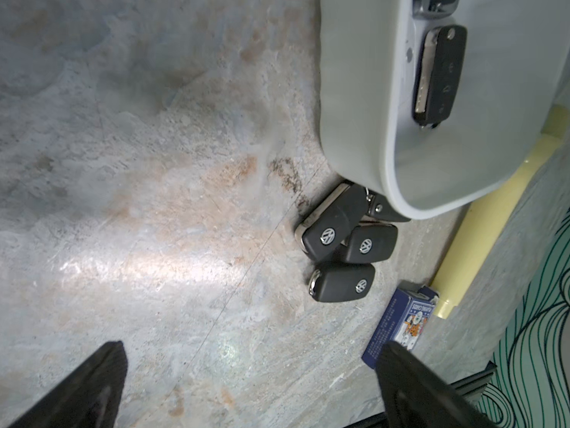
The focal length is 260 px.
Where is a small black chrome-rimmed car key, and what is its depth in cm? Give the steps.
Position in the image: (369, 243)
Opposite edges: (367, 223), (367, 263)
Apparent span = 263 - 223 = 40 px
Actual span: about 3.4 cm
Depth = focal length * actual span / apparent span = 260 * 3.4 / 40 = 22.1 cm
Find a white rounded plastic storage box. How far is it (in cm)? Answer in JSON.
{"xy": [438, 168], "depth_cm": 19.0}
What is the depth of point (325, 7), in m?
0.14
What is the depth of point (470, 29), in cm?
19.7
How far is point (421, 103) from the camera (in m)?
0.20
